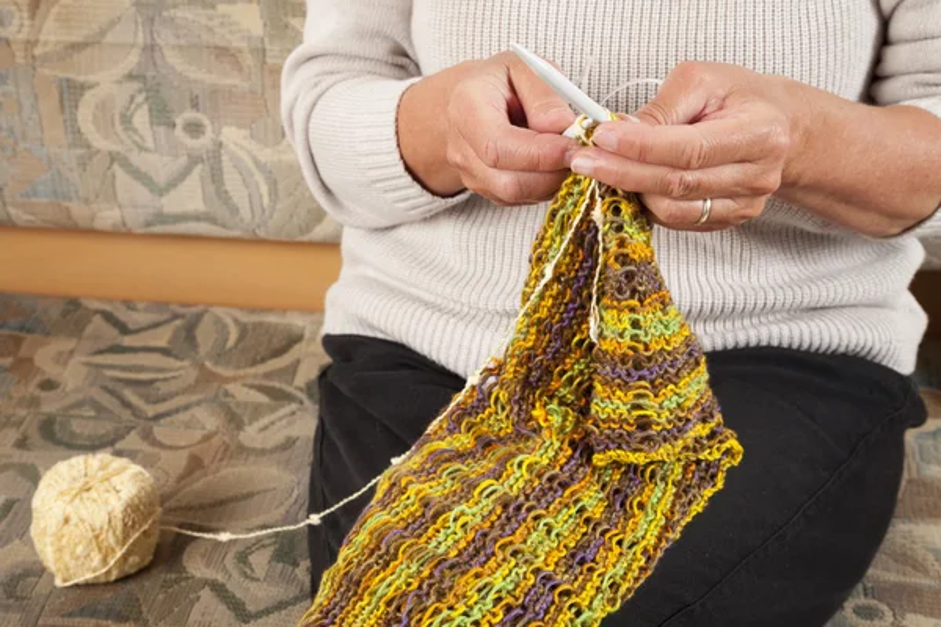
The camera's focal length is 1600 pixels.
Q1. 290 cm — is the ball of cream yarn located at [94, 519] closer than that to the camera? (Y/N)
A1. Y.

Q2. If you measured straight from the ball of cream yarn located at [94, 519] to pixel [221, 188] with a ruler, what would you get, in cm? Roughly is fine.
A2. 55 cm

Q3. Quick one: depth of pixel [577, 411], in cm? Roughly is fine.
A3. It's roughly 105 cm from the lens.

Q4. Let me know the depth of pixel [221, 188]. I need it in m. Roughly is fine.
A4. That's 1.75 m.

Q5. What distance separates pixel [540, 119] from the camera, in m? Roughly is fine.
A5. 1.01 m, roughly.

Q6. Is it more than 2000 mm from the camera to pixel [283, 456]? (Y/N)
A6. N.

